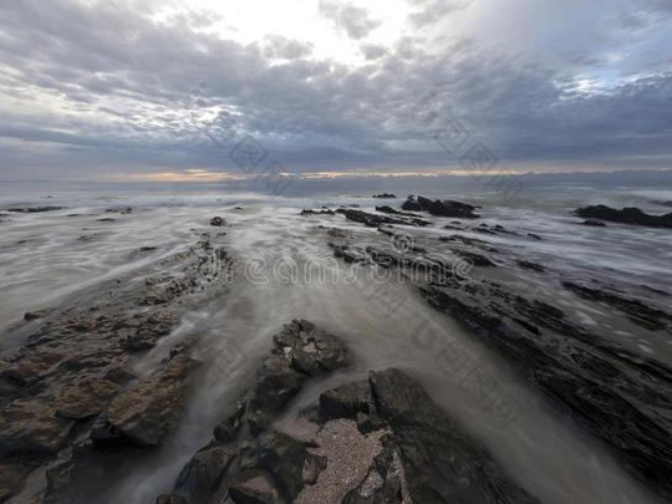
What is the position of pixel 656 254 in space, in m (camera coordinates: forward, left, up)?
(15.15, -14.66, -0.12)

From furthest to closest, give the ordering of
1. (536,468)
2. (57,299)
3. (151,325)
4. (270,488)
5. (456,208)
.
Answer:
(456,208) > (57,299) > (151,325) > (536,468) > (270,488)

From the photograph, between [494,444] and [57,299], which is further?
[57,299]

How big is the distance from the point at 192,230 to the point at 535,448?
20.4 meters

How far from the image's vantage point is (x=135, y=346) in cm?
632

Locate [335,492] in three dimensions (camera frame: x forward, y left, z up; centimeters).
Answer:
(320, 0, -225)

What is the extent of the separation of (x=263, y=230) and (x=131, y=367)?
1529 cm

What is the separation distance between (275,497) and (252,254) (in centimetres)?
1145

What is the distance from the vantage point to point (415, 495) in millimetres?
3047

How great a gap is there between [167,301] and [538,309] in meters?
9.01

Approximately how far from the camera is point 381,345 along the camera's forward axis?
660 centimetres

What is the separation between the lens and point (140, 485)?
3656mm

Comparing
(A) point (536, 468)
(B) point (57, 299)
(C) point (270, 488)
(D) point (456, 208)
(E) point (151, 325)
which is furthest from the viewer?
(D) point (456, 208)

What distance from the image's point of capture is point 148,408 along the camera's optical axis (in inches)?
174

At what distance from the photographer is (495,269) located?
11740 mm

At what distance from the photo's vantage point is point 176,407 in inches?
185

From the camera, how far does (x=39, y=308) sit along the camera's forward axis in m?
8.30

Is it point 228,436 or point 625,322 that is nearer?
point 228,436

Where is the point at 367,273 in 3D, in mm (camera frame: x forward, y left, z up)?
(11291, -1062, -707)

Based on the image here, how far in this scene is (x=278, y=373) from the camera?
16.6ft

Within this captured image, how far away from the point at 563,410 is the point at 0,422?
24.5ft

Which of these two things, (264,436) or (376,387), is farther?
(376,387)

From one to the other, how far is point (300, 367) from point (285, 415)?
3.23 feet
